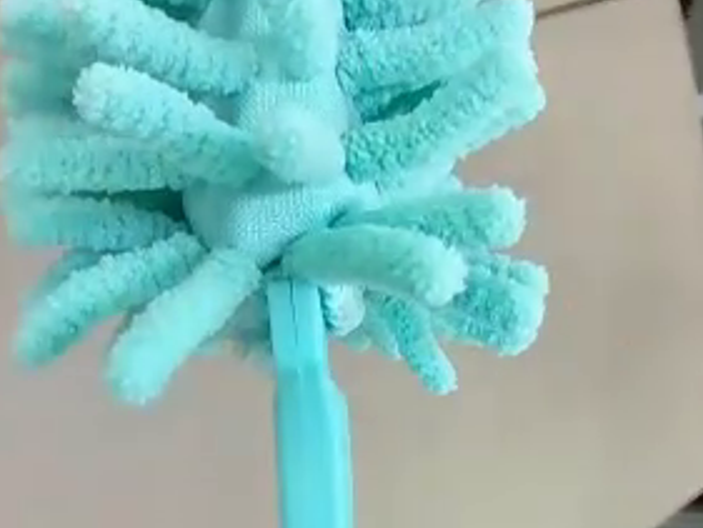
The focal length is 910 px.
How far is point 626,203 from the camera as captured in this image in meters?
0.715

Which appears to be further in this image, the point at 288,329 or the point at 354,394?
the point at 354,394

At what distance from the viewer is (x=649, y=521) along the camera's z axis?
70.8 cm

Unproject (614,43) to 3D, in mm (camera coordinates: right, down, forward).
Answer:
(222, -189, 732)

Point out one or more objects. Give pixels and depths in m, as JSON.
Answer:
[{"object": "handle", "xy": [311, 501], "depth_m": 0.117}]

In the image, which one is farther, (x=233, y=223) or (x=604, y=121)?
(x=604, y=121)

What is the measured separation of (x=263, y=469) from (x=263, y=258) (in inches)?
12.79

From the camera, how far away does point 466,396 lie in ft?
1.794

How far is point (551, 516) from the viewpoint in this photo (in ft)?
1.989

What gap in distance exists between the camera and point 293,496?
0.117 metres

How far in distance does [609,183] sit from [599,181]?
1.6 cm

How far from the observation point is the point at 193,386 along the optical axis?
41.0 cm

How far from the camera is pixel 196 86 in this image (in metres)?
0.121

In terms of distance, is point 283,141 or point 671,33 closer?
point 283,141

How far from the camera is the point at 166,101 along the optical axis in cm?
11.6

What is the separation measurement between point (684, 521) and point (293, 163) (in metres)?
1.919

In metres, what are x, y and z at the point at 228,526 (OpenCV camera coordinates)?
(-0.058, 0.125, 0.416)

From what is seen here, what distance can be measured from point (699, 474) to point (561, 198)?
1.059ft
